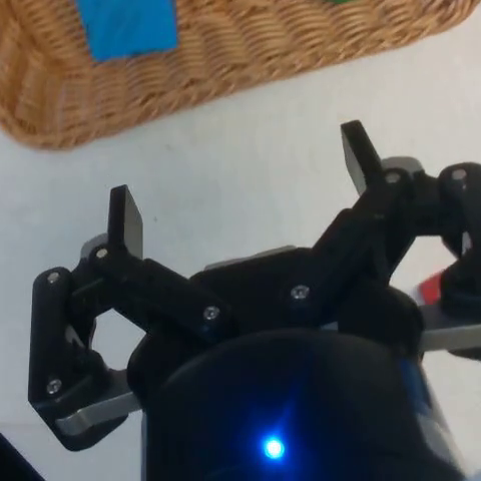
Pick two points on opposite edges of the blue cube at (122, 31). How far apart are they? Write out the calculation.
Physical size ≈ 4.9 cm
Opposite edges: (85, 31), (175, 31)
Apparent size = 175 - 85 = 90 px
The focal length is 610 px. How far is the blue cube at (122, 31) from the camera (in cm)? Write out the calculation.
Depth = focal length · physical size / apparent size = 610 · 4.9 / 90 = 33.2 cm
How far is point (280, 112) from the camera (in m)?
0.437
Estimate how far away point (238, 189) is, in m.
0.481
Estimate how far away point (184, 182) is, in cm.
47.9
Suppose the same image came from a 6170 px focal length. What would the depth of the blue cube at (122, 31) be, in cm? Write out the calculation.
Depth = focal length · physical size / apparent size = 6170 · 4.9 / 90 = 335.9 cm
